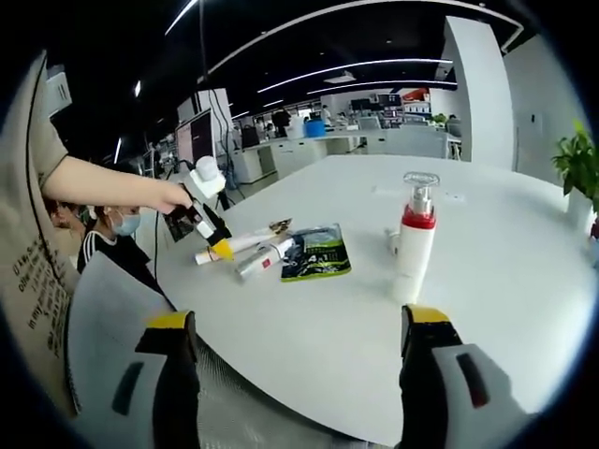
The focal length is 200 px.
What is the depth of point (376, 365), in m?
0.158
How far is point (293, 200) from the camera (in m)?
0.618
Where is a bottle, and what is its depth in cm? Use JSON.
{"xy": [418, 220], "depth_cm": 16.7}
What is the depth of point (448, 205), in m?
0.404
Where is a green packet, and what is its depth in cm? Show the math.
Pixel: (316, 254)
Endpoints: (285, 258), (346, 247)
Apparent size = √((346 - 285)² + (258 - 247)²) = 62 px
True size ≈ 11.4 cm
Depth = focal length × true size / apparent size = 200 × 11.4 / 62 = 36.8 cm
